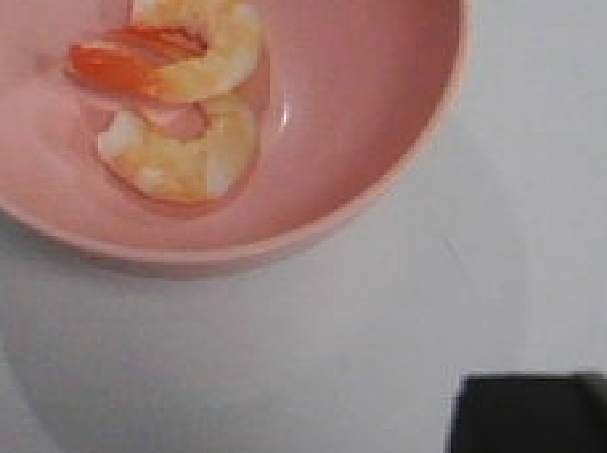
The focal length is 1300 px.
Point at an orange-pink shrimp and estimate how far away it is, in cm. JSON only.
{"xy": [192, 46], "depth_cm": 34.9}
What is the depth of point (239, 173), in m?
0.336
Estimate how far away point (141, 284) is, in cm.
33.4
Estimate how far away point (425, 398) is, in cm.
31.8
